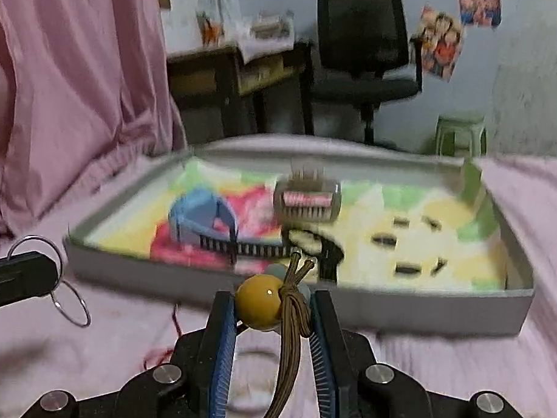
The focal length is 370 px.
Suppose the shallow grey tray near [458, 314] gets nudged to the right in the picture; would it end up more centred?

no

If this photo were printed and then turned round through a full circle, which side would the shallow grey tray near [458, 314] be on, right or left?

right

